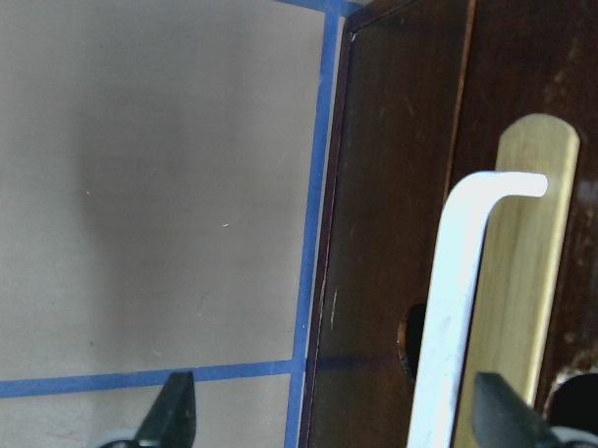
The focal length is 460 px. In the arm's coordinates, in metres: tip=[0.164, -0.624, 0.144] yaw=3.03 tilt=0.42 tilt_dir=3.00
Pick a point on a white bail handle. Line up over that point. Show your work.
White bail handle: at (462, 295)
Where the gripper would land: (220, 250)
Gap right in the picture: about 0.044 m
Gap up in the picture: about 0.017 m, after correcting for the viewing angle (in raw pixels, the point is below the landing spot)
Picture right, in the arm's axes = (cos(yaw), sin(yaw)) = (cos(3.03), sin(3.03)) = (-0.994, 0.111)
Picture up, in the arm's axes = (-sin(yaw), cos(yaw)) = (-0.111, -0.994)
Move = gap right * picture right + gap up * picture up = 0.044 * (-0.994, 0.111) + 0.017 * (-0.111, -0.994) = (-0.046, -0.012) m
Goal = tip + move = (0.164, -0.624) + (-0.046, -0.012) = (0.118, -0.636) m
Length of the move = sqrt((-0.046)^2 + (-0.012)^2) = 0.048 m
Lined up before the move (within 0.02 m)? 0.048 >= 0.02, so no
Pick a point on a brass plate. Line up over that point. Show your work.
Brass plate: at (539, 295)
Where the gripper would land: (220, 250)
Gap right in the picture: about 0.069 m
Gap up in the picture: about 0.017 m, after correcting for the viewing angle (in raw pixels, the point is below the landing spot)
Picture right, in the arm's axes = (cos(yaw), sin(yaw)) = (cos(3.03), sin(3.03)) = (-0.994, 0.111)
Picture up, in the arm's axes = (-sin(yaw), cos(yaw)) = (-0.111, -0.994)
Move = gap right * picture right + gap up * picture up = 0.069 * (-0.994, 0.111) + 0.017 * (-0.111, -0.994) = (-0.070, -0.009) m
Goal = tip + move = (0.164, -0.624) + (-0.070, -0.009) = (0.094, -0.633) m
Length of the move = sqrt((-0.070)^2 + (-0.009)^2) = 0.071 m
Lined up before the move (within 0.02 m)? 0.071 >= 0.02, so no
